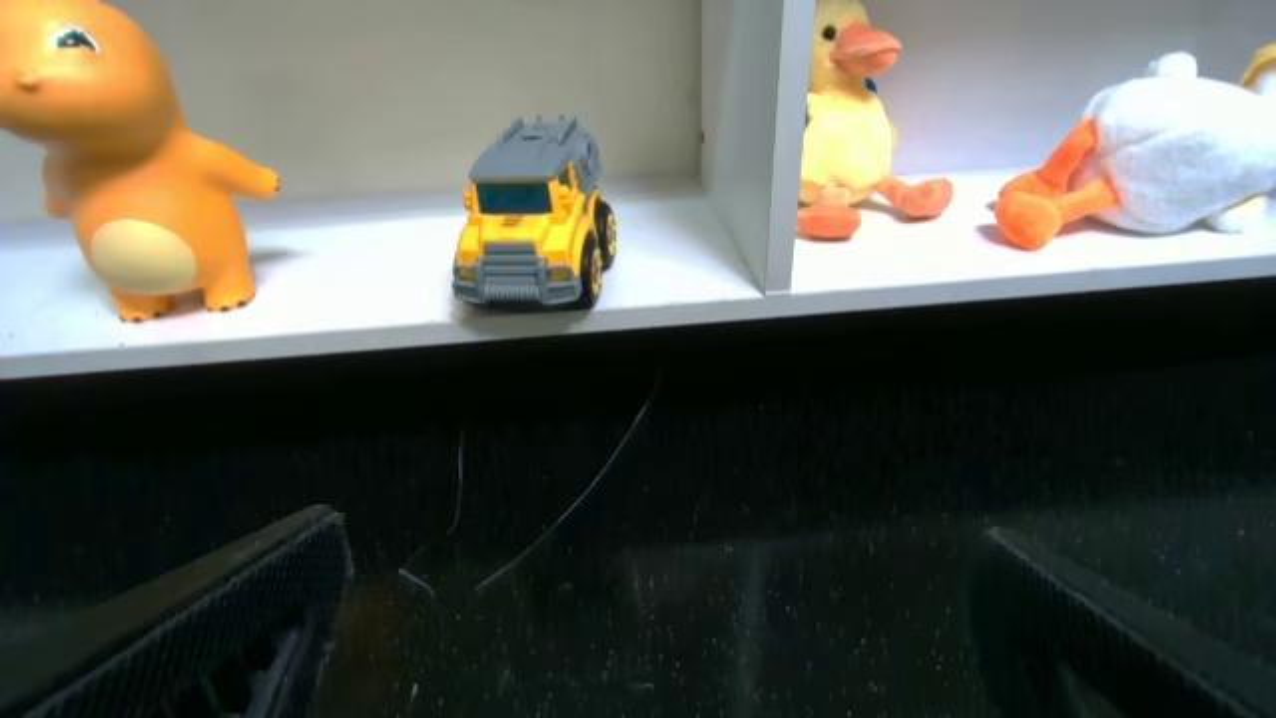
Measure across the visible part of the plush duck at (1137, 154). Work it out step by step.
Physical size ≈ 7.5 cm
Edge pixels: (1131, 80), (1145, 233)
Size in pixels = √((1145 − 1131)² + (233 − 80)²) = 154 px
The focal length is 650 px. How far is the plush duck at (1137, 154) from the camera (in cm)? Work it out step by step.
Distance from the camera = focal length × physical size / size in pixels = 650 × 7.5 / 154 = 31.7 cm
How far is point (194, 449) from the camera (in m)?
0.377
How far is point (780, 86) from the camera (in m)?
0.250
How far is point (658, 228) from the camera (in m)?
0.377
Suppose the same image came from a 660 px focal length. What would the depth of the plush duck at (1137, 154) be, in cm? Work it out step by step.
Distance from the camera = focal length × physical size / size in pixels = 660 × 7.5 / 154 = 32.1 cm
